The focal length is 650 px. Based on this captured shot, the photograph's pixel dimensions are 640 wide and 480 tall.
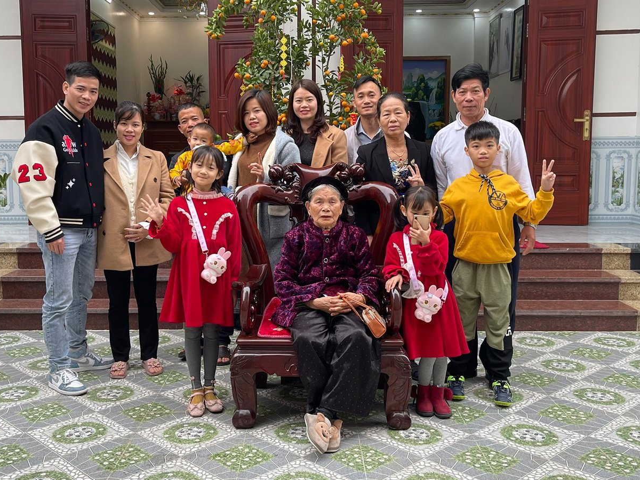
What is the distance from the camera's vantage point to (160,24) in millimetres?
10715

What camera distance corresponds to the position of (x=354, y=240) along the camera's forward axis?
2933 mm

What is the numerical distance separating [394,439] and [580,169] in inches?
183

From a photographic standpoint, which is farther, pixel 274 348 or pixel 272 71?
pixel 272 71

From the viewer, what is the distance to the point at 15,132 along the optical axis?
6554 mm

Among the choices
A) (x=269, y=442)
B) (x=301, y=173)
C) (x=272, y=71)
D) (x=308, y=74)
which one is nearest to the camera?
(x=269, y=442)

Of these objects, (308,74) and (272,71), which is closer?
(272,71)

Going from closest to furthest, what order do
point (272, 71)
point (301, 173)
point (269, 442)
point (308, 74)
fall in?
1. point (269, 442)
2. point (301, 173)
3. point (272, 71)
4. point (308, 74)

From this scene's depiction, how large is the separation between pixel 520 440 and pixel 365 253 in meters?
1.01

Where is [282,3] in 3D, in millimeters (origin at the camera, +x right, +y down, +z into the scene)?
(-246, -1559, 4282)

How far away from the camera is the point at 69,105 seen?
3213 mm

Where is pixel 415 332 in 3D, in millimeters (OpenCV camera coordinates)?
(422, 412, 2926)

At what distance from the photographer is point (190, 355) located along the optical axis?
302 cm

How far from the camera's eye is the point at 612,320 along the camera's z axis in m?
4.37

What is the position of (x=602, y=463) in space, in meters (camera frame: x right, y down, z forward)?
(1.06, 0.84, 2.51)

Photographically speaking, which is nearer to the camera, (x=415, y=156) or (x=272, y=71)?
(x=415, y=156)

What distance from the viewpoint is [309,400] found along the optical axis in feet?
9.05

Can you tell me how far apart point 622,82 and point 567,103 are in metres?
0.59

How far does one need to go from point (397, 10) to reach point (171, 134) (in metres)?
4.89

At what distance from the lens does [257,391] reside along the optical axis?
327 centimetres

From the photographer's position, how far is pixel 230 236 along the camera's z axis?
3.07 m

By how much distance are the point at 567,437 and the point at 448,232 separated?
1060 millimetres

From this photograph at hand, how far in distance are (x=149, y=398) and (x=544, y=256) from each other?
3.11 m
